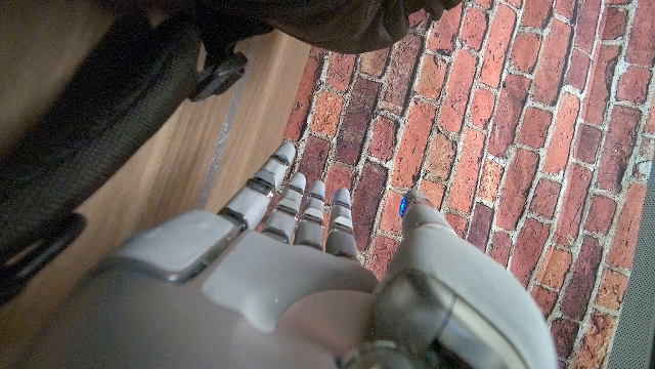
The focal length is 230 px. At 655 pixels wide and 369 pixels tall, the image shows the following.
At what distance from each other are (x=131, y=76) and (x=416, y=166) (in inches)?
20.25

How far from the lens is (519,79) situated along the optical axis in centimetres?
54.5

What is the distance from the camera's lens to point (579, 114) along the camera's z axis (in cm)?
54.7

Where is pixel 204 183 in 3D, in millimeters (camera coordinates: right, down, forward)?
(-125, -8, 224)

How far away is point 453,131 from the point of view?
0.53 m

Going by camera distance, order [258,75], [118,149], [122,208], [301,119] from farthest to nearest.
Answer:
[301,119] → [258,75] → [122,208] → [118,149]

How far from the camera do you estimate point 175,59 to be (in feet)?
0.32

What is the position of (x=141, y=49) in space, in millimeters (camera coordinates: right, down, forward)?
(-79, -55, 95)

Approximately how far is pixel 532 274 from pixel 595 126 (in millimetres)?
361

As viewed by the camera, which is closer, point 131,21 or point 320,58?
point 131,21

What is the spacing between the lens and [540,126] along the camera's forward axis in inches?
21.33

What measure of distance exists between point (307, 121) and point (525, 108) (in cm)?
52.1

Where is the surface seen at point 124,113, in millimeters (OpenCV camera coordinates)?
(-72, -26, 80)

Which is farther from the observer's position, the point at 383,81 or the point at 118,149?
the point at 383,81

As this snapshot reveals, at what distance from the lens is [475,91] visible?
1.758 ft

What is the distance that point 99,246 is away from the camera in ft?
0.43

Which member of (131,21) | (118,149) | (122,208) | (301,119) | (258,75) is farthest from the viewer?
(301,119)

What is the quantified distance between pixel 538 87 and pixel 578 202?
27.0 centimetres

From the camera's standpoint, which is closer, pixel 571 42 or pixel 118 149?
pixel 118 149

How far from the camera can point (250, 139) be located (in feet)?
1.03

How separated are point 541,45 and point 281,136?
0.65 metres

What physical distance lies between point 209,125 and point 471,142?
548 mm

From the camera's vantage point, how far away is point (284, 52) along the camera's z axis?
34.9 cm
